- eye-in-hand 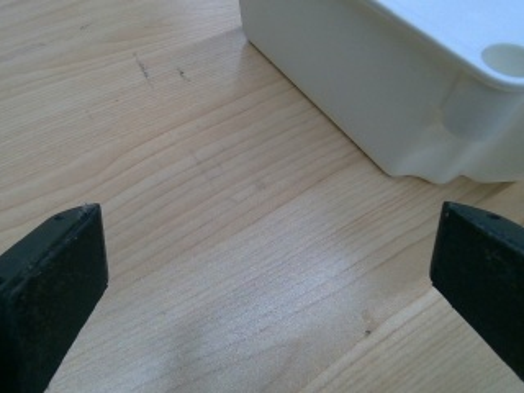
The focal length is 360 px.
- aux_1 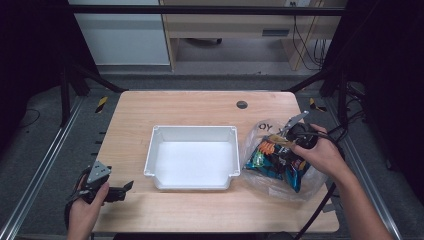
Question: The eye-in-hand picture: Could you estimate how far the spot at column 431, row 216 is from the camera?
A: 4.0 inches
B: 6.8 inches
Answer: B: 6.8 inches

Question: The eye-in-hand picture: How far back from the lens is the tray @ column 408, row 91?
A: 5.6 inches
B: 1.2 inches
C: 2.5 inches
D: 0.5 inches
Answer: A: 5.6 inches

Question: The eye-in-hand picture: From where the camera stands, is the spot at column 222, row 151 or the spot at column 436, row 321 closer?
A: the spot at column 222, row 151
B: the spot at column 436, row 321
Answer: B: the spot at column 436, row 321

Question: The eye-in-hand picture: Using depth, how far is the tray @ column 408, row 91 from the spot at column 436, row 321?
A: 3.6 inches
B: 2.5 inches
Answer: A: 3.6 inches

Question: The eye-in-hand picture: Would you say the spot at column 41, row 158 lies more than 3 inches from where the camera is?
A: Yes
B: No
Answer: A: Yes

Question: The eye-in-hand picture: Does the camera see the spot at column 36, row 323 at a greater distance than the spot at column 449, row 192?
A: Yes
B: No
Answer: B: No

